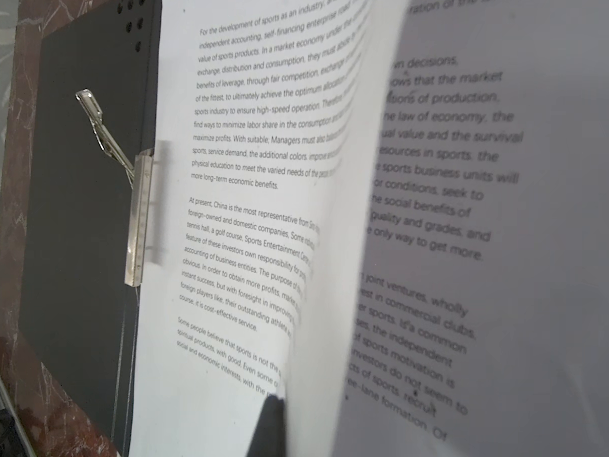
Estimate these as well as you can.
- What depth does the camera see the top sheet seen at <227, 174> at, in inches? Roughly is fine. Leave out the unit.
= 7
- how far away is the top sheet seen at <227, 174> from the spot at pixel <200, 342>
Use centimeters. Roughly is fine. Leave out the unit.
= 9
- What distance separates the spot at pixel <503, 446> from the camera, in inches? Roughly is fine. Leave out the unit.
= 4
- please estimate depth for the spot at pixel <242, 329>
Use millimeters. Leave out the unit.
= 167
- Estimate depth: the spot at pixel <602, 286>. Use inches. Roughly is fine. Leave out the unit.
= 4
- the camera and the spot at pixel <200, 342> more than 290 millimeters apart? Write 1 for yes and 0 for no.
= 0
